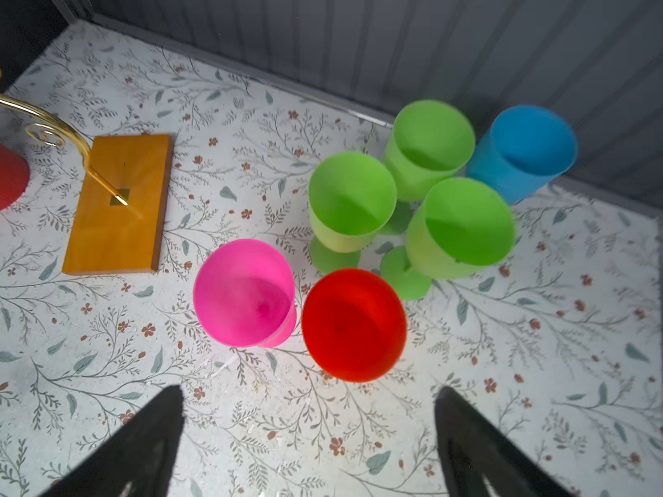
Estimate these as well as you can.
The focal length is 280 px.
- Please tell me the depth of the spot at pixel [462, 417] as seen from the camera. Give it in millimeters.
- Looks like 85 millimeters.
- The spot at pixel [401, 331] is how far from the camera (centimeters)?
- I'd estimate 23.0 centimeters.
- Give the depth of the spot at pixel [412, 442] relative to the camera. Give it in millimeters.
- About 351 millimeters from the camera.
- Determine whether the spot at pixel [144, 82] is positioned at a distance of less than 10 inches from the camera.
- no
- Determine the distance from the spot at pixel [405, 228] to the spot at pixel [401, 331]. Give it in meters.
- 0.235 meters or so.
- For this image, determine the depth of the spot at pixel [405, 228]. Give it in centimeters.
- It's about 44.0 centimeters away.
